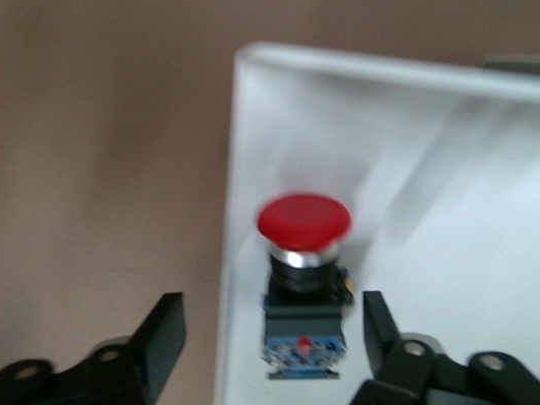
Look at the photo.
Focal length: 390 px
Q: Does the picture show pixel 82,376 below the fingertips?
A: yes
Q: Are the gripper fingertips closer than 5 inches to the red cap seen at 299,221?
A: yes
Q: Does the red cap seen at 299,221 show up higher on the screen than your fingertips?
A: yes
